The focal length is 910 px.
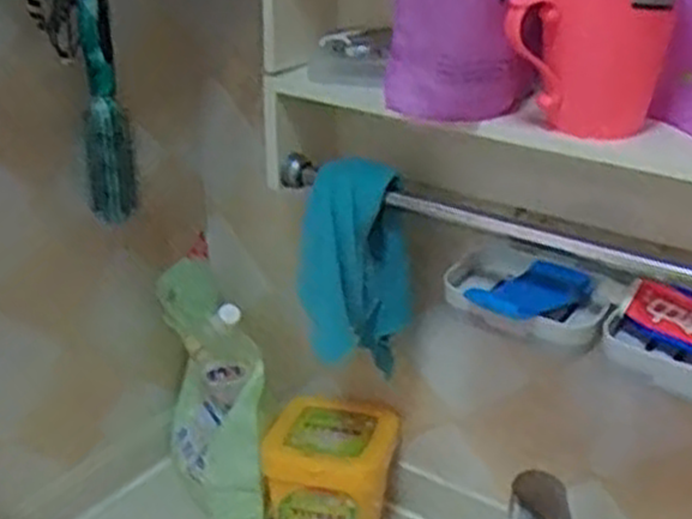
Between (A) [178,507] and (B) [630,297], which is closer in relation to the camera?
(B) [630,297]

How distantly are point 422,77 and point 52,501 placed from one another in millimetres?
573

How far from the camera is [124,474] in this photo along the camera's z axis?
967 millimetres

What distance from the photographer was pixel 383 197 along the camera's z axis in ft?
2.37

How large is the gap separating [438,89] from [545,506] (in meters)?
0.35

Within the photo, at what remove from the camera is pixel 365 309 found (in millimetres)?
777

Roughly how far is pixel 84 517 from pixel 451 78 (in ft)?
1.95

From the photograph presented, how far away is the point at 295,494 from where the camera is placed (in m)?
0.86

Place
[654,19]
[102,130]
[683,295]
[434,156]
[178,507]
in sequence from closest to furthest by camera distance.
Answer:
[654,19]
[683,295]
[102,130]
[434,156]
[178,507]

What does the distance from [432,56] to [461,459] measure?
1.420 feet

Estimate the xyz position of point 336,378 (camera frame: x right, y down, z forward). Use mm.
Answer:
(-11, 131, 1005)

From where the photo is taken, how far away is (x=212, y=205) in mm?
953

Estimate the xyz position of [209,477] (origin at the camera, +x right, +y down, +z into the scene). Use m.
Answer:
(-0.138, 0.221, 0.922)

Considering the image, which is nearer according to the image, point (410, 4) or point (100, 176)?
point (410, 4)

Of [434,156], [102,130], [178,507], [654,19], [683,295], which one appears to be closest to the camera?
[654,19]

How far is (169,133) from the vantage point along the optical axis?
0.85 meters

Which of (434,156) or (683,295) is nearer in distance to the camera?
(683,295)

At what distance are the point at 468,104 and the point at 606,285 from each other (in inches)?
6.93

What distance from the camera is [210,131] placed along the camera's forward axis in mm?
894

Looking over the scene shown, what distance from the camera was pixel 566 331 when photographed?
67.0 cm

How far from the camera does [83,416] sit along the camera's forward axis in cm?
92.9

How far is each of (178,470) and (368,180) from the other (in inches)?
17.47

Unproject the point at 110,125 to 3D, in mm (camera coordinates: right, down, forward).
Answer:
(-198, -113, 769)
